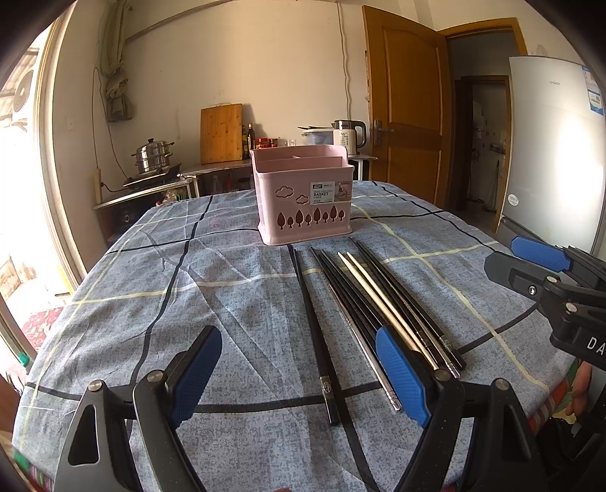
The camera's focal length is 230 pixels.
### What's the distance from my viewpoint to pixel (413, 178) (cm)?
It's roughly 154.4 centimetres from the lens.

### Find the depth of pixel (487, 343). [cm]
I'd estimate 16.0 centimetres.

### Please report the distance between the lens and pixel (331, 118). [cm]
About 154.0 centimetres from the camera.

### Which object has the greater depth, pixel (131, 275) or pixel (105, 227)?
That's pixel (105, 227).

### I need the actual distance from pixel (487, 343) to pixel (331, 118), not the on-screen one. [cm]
About 183.8 centimetres.

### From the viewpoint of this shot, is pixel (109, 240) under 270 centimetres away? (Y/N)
Y

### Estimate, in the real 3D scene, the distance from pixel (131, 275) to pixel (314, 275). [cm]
I'd say 27.3 centimetres.

